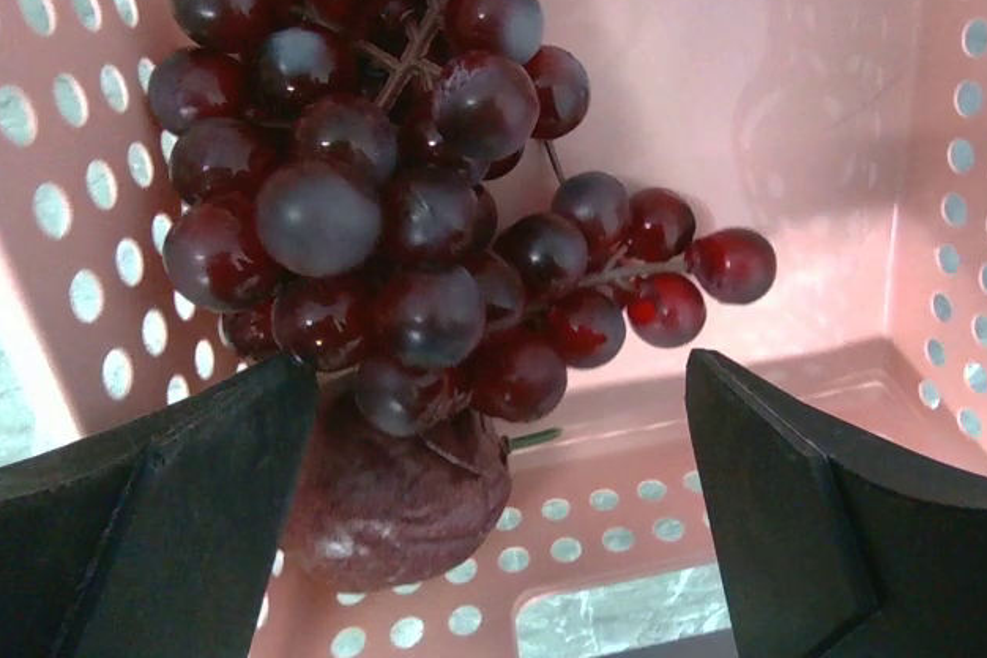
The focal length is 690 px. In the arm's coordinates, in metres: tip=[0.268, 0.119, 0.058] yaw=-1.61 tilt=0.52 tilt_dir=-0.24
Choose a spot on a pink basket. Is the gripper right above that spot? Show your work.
Pink basket: at (890, 67)
Going straight down, the gripper lands at: (501, 362)
Gap right in the picture: about 0.113 m
Gap up in the picture: about 0.057 m
Picture right, in the arm's axes = (cos(yaw), sin(yaw)) = (cos(-1.61), sin(-1.61)) = (-0.039, -0.999)
Picture up, in the arm's axes = (-sin(yaw), cos(yaw)) = (0.999, -0.039)
Move = gap right * picture right + gap up * picture up = 0.113 * (-0.039, -0.999) + 0.057 * (0.999, -0.039) = (0.053, -0.115) m
Goal = tip + move = (0.268, 0.119) + (0.053, -0.115) = (0.321, 0.004) m
Length of the move = sqrt(0.053^2 + (-0.115)^2) = 0.127 m
Lined up (within 0.02 m)? 0.127 >= 0.02, so no
